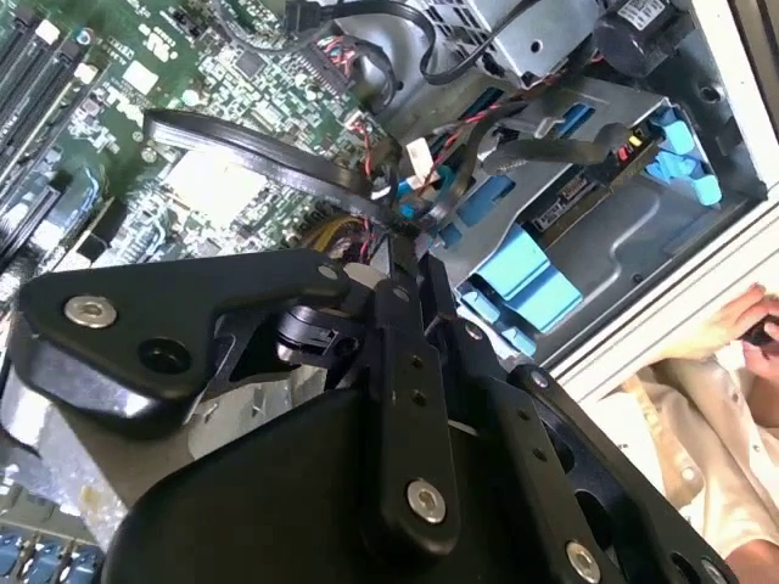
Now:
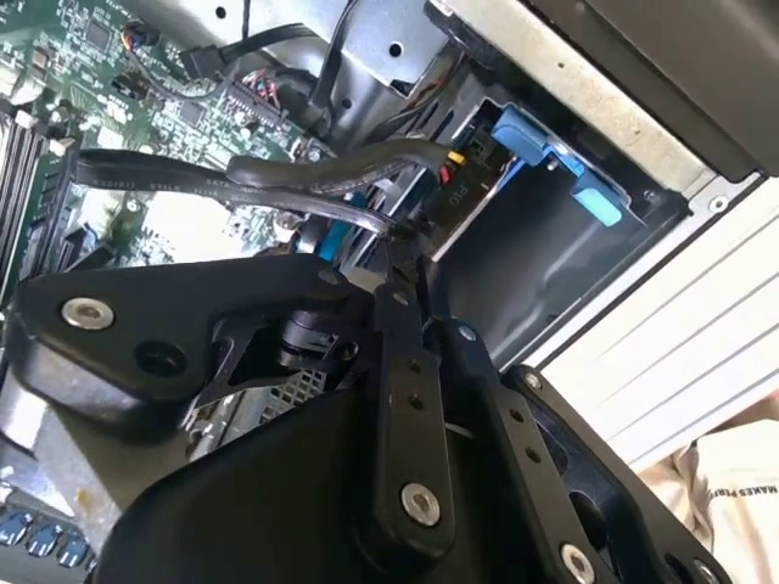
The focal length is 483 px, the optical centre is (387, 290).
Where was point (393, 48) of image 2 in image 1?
[534, 44]
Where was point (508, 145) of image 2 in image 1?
[669, 136]
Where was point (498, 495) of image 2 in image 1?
on the gripper
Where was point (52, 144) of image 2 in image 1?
[79, 71]
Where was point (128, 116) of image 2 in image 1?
[172, 54]
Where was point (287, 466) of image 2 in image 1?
on the gripper
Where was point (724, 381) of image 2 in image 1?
[622, 353]
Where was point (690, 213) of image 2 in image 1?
[766, 199]
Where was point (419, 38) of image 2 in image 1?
[555, 41]
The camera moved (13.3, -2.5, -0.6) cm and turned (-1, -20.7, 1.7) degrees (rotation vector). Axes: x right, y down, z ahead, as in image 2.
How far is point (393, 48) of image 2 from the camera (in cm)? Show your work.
Same point in image 1: (534, 44)
Lens distortion: small
With the camera's turn undone = (534, 44) rotated by (1, 20.7, -1.7) degrees = (752, -27)
Parallax in x = 752 - 393 = 359 px
Pixels from centre = 752 - 387 = 365 px
Depth = (focal length * move right - pixels from centre * move ahead) / parallax = (483 * 13.3 - 365 * (-0.6)) / 359 = (6423.9 - (-219)) / 359 = 6642.9 / 359 = 18.5 cm
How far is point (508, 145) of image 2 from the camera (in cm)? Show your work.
Same point in image 1: (669, 136)
Lens distortion: small
With the camera's turn undone = (669, 136) rotated by (1, 20.7, -1.7) degrees = (979, 53)
Parallax in x = 979 - 508 = 471 px
Pixels from centre = 979 - 387 = 592 px
Depth = (focal length * move right - pixels from centre * move ahead) / parallax = (483 * 13.3 - 592 * (-0.6)) / 471 = (6423.9 - (-355.2)) / 471 = 6779.1 / 471 = 14.4 cm
